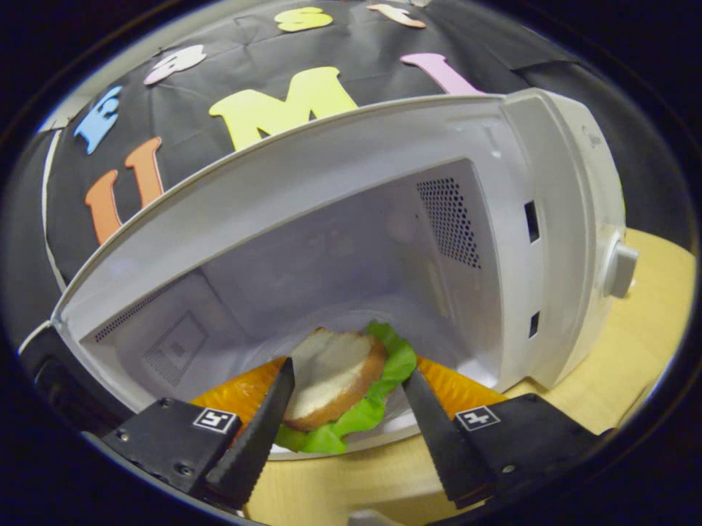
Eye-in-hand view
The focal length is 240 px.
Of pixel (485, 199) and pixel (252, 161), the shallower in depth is pixel (252, 161).
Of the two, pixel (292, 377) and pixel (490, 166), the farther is pixel (292, 377).
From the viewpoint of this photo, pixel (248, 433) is 2 in away.
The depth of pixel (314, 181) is 3 in.
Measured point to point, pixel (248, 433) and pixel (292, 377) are 3 in apart.
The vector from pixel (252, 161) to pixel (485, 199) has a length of 4 in.
